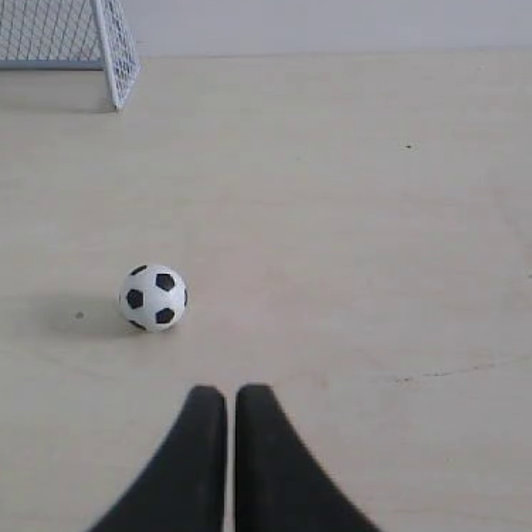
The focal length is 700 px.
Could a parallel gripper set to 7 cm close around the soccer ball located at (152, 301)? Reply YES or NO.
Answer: YES
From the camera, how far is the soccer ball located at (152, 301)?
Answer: Close to 0.354 m.
